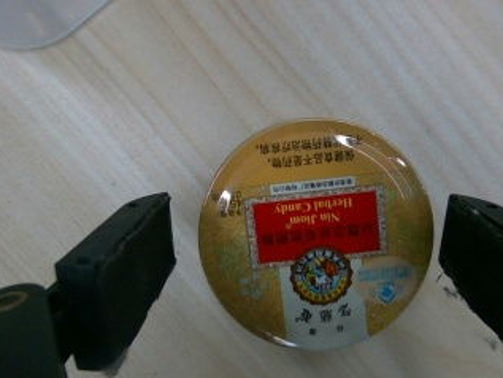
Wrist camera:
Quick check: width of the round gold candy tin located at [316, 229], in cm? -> 6.0
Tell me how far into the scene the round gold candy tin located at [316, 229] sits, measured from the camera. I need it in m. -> 0.099
